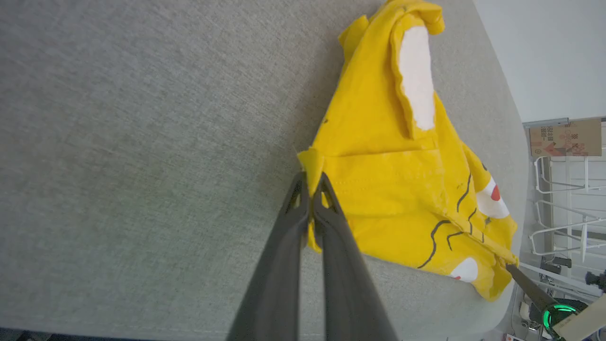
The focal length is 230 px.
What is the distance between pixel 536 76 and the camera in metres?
1.112

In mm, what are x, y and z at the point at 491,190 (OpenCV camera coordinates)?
(214, 31, 257)

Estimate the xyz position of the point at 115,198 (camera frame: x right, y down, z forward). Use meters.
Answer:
(-0.079, 0.015, 0.095)

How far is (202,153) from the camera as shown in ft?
0.367

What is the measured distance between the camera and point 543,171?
226.5cm

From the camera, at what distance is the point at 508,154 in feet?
1.251

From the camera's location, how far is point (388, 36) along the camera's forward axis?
0.434 ft

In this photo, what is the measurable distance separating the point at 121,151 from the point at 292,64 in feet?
0.310

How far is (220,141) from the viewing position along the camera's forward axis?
0.115 metres

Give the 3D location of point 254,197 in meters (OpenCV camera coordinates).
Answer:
(-0.026, 0.019, 0.128)

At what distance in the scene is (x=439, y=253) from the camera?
8.61 inches

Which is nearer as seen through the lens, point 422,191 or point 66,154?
point 66,154

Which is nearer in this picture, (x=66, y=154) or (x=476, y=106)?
(x=66, y=154)

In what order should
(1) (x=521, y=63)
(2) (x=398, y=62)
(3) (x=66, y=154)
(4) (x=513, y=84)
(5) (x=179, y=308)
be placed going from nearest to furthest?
(3) (x=66, y=154)
(5) (x=179, y=308)
(2) (x=398, y=62)
(1) (x=521, y=63)
(4) (x=513, y=84)

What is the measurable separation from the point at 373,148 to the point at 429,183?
1.87 inches

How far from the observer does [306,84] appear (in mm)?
139

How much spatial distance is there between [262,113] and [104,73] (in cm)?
6.9

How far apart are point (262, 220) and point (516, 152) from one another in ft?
1.691

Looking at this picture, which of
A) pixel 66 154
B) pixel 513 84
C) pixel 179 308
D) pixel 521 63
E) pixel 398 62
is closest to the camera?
pixel 66 154

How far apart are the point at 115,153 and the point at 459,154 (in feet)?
0.853

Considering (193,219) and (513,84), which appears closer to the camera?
(193,219)

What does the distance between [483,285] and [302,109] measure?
1.232 feet

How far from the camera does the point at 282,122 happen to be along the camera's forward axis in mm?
133
